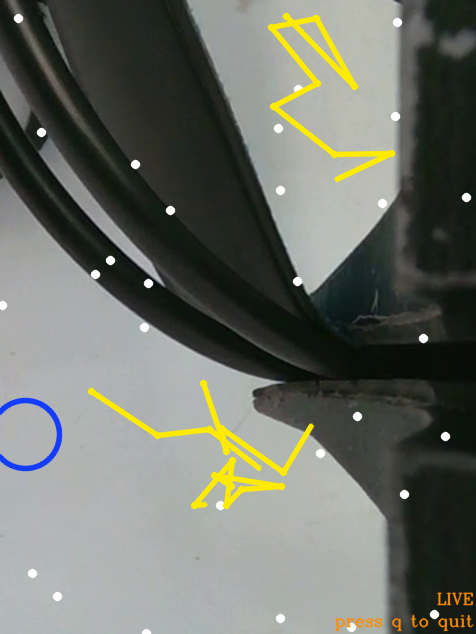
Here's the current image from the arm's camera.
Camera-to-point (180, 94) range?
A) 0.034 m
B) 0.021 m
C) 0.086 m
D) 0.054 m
C
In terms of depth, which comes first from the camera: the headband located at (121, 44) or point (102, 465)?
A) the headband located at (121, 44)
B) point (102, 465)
A
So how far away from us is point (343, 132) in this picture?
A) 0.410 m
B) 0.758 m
A
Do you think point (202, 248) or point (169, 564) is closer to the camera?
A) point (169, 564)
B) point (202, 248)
B
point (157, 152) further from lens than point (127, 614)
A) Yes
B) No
B
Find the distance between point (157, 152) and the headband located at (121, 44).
0.015 m
